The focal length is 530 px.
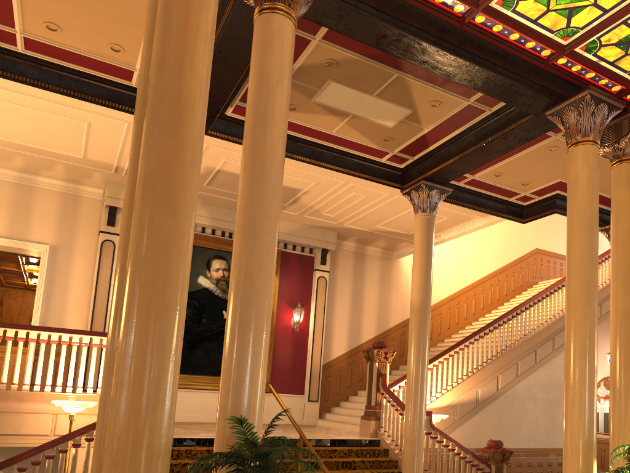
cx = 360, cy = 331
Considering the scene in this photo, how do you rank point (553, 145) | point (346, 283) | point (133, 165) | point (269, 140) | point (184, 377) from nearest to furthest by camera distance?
point (133, 165), point (269, 140), point (553, 145), point (184, 377), point (346, 283)

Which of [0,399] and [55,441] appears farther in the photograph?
[0,399]

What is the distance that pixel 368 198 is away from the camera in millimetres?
11004

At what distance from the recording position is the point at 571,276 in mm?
6198

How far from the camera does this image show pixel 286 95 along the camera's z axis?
4409mm

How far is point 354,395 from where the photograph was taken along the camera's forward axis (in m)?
14.0

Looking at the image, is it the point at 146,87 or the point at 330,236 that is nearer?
the point at 146,87

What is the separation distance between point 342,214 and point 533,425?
21.0 feet

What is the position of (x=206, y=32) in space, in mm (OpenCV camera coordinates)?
(-942, -1820, 3252)

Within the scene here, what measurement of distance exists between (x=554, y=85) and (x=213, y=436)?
261 inches

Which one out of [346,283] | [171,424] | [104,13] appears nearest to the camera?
[171,424]

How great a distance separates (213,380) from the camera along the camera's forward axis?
1191cm

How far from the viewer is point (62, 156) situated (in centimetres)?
973

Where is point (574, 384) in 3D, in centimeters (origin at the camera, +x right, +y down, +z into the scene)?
(244, 58, 600)

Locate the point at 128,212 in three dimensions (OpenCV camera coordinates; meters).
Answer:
(-1.63, -0.84, 3.78)

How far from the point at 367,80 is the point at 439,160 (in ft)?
7.16

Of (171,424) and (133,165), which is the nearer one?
(171,424)

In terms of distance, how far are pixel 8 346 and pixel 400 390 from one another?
6.32m

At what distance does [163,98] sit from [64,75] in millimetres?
4966

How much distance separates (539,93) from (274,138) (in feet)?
12.1

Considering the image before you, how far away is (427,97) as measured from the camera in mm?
7047

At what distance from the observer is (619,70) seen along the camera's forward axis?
6266mm

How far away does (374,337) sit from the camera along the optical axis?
47.3ft
